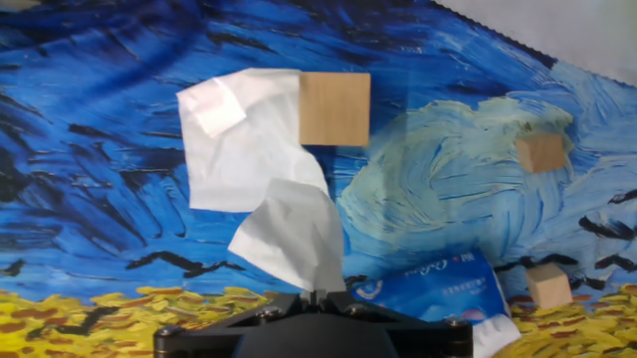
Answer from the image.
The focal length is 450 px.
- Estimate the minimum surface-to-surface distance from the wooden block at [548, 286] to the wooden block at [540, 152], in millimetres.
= 99
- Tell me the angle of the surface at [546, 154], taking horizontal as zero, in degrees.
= 3
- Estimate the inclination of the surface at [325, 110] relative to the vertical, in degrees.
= 89
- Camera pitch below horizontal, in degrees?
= 77
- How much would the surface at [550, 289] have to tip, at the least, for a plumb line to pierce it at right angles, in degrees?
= 1
